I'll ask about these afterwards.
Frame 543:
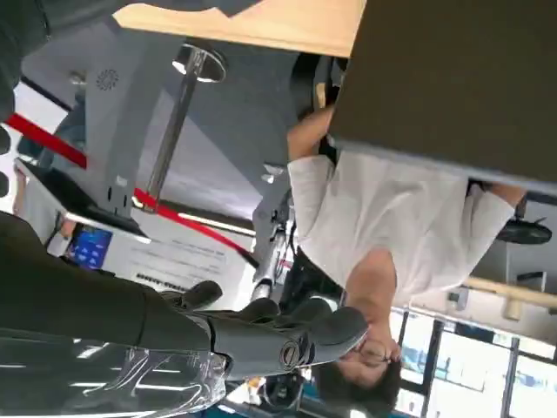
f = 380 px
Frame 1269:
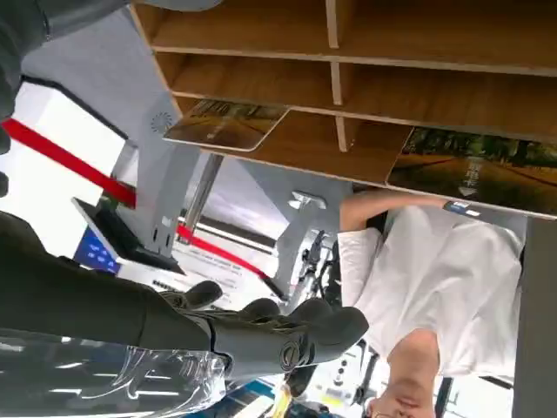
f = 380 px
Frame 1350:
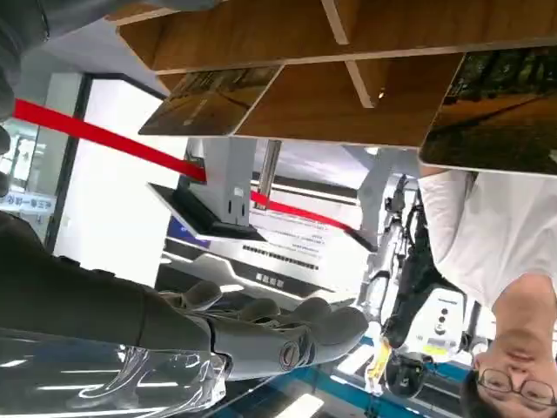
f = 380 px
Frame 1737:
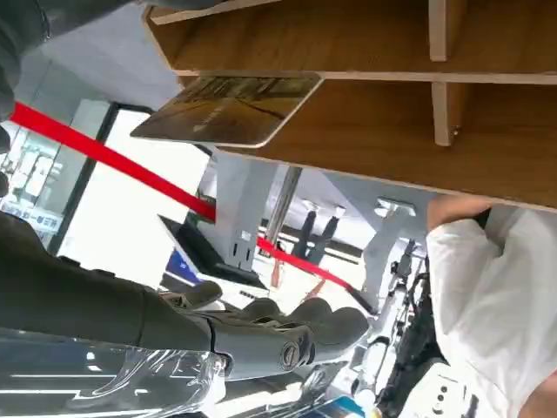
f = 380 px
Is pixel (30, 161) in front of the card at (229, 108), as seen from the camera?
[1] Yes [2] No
[2] No
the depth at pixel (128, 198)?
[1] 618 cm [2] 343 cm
[2] 343 cm
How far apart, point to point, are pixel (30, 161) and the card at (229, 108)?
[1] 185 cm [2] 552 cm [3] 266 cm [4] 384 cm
[4] 384 cm
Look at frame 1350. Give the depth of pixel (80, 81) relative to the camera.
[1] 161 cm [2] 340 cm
[2] 340 cm
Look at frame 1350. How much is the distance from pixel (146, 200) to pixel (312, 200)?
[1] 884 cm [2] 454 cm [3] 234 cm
[2] 454 cm
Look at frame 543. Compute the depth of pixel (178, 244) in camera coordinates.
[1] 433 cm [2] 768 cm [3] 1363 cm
[2] 768 cm
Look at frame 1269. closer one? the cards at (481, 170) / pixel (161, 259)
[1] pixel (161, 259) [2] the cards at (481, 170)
[2] the cards at (481, 170)
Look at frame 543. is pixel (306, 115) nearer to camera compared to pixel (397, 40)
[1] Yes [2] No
[2] No
